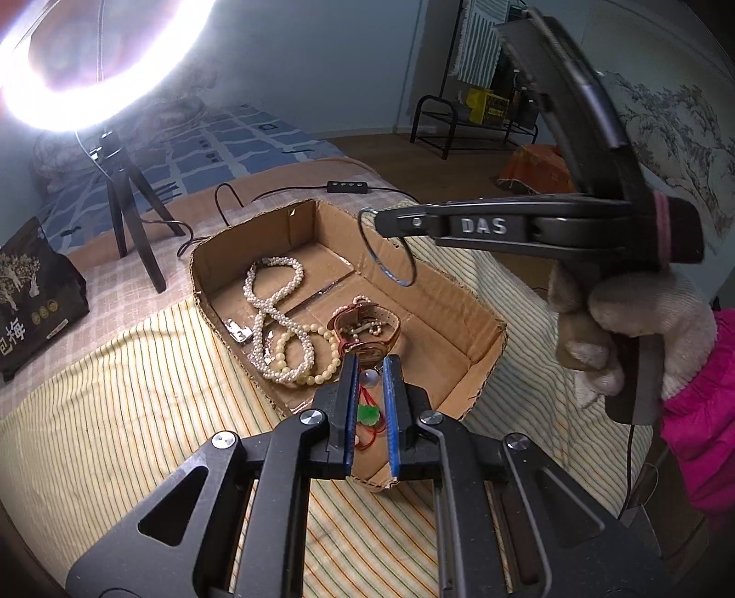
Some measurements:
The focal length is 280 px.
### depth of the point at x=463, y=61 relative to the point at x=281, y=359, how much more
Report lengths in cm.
About 104.5 cm.

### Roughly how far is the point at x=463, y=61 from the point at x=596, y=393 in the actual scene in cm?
About 196.5 cm.

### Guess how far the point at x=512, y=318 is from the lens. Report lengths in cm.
About 31.3 cm.

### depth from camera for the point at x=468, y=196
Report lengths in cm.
About 130.5 cm.

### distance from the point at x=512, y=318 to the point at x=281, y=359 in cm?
About 26.4 cm.

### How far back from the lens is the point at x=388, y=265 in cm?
About 28.9 cm.

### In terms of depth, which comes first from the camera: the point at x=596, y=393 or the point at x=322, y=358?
The point at x=596, y=393.

